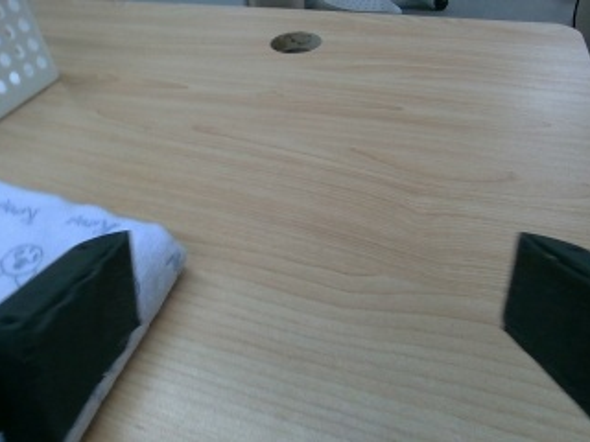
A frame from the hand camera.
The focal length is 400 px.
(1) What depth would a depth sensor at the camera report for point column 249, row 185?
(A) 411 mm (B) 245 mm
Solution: B
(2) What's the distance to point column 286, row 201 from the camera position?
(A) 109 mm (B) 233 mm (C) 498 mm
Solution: B
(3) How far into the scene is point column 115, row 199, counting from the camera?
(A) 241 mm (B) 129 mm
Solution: A
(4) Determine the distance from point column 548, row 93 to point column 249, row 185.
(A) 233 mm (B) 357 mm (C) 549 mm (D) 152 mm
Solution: A
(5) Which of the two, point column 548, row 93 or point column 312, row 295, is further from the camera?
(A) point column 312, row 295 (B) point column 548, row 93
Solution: B
